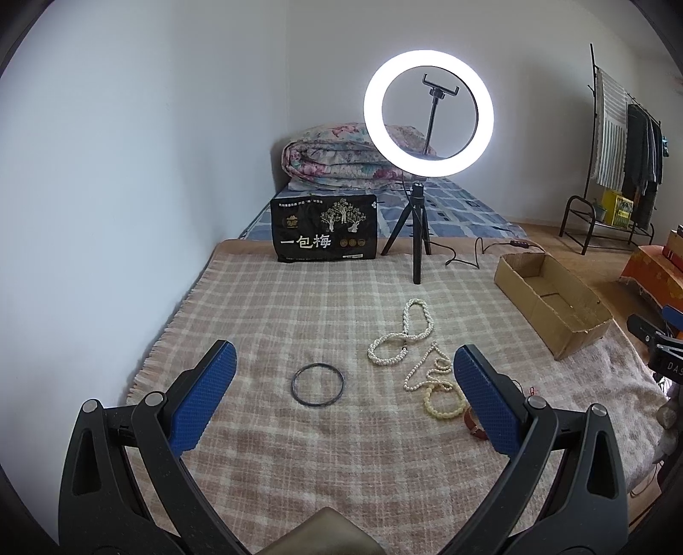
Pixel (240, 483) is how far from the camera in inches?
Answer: 7.7 inches.
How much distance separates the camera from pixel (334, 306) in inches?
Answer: 18.2 inches.
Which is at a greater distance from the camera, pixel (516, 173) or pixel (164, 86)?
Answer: Pixel (516, 173).
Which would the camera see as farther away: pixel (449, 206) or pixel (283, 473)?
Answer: Pixel (449, 206).
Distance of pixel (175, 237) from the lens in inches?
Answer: 17.9 inches.
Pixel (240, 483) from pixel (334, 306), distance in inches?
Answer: 12.9 inches.
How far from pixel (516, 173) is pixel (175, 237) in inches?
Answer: 83.7 inches.
